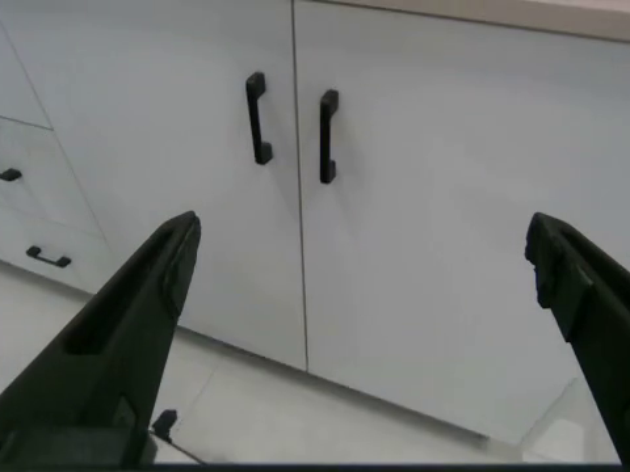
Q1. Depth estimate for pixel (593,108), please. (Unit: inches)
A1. 12.9 in

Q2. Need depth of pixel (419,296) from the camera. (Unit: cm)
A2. 55.1 cm

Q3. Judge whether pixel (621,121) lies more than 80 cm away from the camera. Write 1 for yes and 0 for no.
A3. 0

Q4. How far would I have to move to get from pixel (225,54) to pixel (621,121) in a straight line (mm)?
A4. 360 mm

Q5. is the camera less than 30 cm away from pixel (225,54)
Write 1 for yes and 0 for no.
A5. 0

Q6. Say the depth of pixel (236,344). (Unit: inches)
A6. 33.7 in

